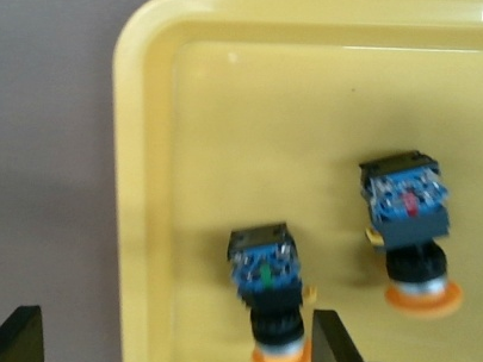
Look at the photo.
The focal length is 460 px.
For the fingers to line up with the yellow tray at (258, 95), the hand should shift 3.6 cm to the right.
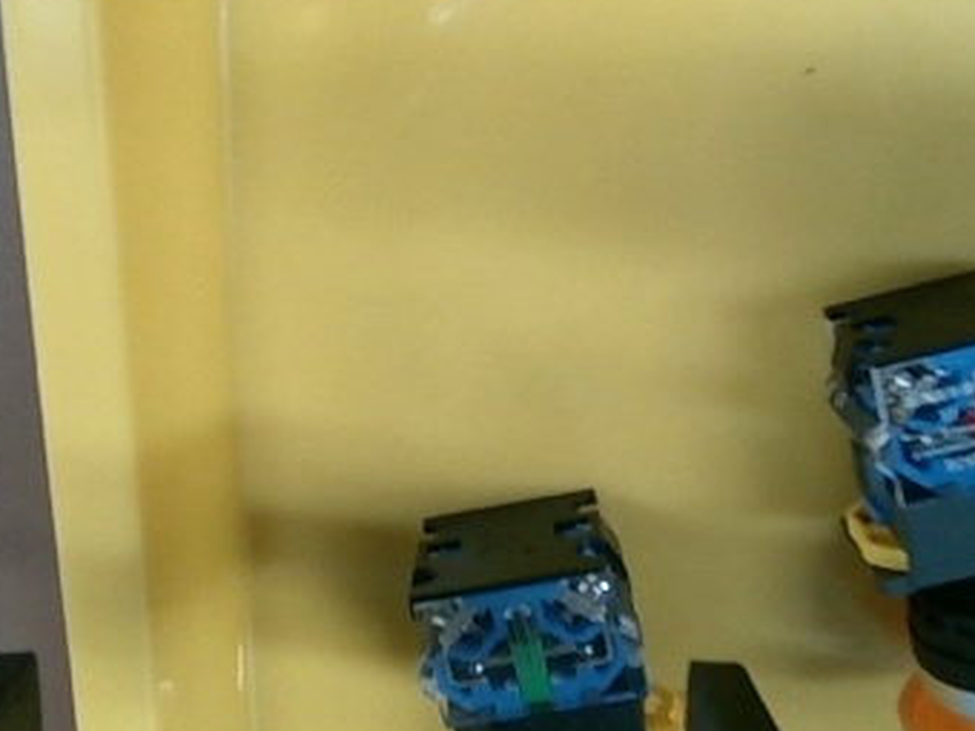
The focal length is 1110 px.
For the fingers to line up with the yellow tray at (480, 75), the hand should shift 1.7 cm to the right.
